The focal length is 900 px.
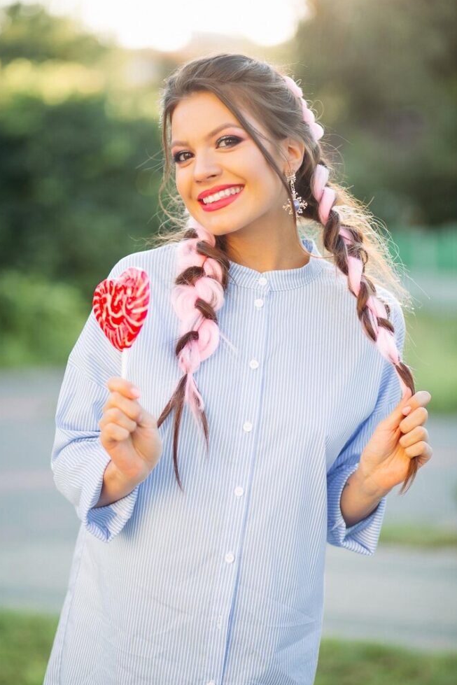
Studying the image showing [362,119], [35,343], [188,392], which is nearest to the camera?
[188,392]

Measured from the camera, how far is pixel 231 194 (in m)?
2.17

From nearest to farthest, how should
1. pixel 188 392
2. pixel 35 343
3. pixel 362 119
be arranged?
1. pixel 188 392
2. pixel 35 343
3. pixel 362 119

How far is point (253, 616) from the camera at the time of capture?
83.7 inches

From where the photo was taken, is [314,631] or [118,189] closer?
[314,631]

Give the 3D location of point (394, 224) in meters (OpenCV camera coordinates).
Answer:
(3.49, -2.48, 18.90)

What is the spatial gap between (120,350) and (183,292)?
0.81ft

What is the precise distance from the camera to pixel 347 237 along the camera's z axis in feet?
8.00

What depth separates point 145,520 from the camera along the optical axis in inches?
84.6

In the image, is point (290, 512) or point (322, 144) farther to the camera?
point (322, 144)

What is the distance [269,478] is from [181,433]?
0.77 ft

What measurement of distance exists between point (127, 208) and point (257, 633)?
11.5 metres

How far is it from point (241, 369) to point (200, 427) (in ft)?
0.59

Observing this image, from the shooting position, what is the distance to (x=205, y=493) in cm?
212

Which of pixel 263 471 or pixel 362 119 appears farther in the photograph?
pixel 362 119

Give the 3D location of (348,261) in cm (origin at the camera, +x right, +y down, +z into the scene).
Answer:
(31, -21, 236)

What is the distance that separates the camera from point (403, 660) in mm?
3992

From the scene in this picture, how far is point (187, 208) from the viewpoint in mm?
2266

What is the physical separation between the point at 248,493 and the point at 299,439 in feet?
0.59

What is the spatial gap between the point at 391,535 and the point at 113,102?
29.4 ft

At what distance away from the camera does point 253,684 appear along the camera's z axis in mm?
2096

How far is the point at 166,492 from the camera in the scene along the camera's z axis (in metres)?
2.14

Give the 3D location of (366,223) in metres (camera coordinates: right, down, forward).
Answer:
(0.40, -0.34, 2.59)
